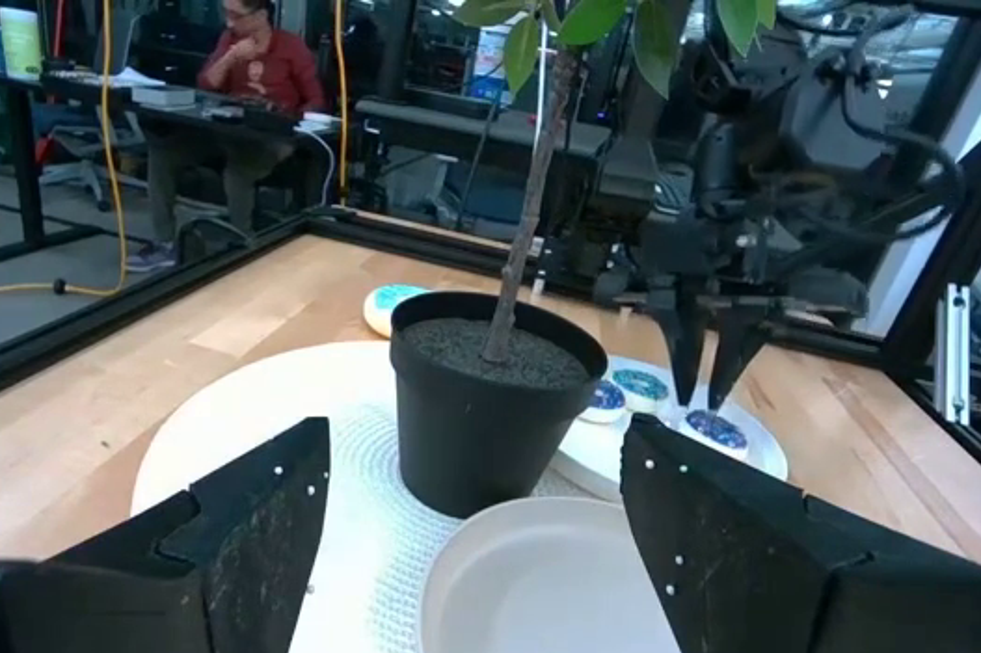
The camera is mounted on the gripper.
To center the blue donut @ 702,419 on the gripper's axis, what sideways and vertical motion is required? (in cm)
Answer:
It's 19.9 cm right and 15.4 cm down.
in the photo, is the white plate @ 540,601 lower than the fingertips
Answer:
Yes.
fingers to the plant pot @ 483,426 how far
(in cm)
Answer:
19.3 cm from the fingertips.
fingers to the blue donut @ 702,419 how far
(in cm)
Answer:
39.9 cm from the fingertips.
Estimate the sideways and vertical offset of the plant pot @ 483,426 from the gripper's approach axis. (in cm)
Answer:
Move the gripper 1.9 cm right and 8.7 cm down.
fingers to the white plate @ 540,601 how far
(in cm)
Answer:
21.8 cm from the fingertips.
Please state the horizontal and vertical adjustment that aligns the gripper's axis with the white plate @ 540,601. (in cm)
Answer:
Move 4.6 cm right and 16.4 cm down.
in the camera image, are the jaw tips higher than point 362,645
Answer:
Yes.
